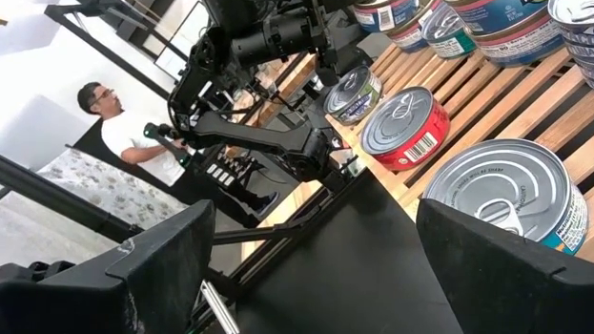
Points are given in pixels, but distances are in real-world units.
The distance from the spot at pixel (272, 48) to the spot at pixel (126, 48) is 494.0 centimeters.
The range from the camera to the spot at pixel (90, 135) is 334.7 centimeters.
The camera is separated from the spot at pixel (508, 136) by 24.1 centimeters.
